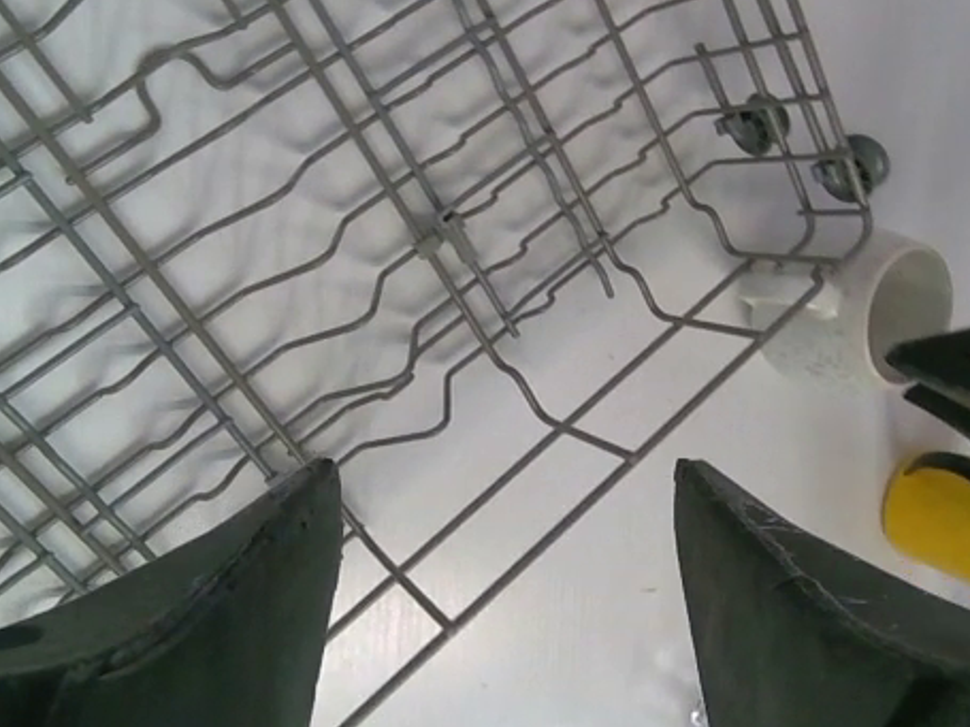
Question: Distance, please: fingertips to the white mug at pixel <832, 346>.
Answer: about 13.1 in

